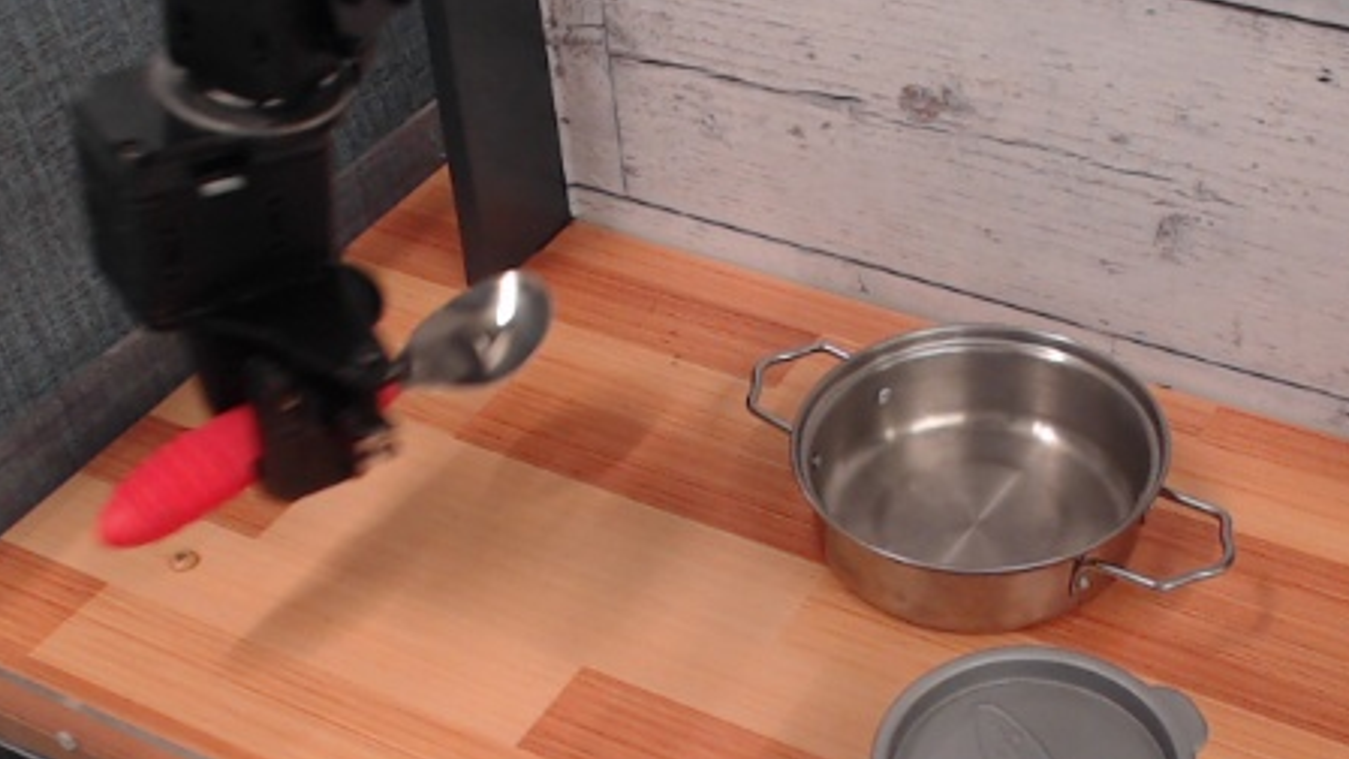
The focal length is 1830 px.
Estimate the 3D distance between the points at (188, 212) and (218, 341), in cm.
7.0
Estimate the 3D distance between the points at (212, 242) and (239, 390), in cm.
7.7
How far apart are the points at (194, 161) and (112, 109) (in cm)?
1.9
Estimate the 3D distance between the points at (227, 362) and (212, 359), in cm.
0.5
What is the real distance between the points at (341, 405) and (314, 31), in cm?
8.3
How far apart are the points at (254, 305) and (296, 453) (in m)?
0.049
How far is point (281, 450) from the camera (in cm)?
43.6
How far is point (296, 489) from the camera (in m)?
0.459
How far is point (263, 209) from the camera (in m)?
0.402
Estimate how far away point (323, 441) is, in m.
0.454
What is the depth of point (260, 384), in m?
0.424
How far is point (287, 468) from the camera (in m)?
0.442
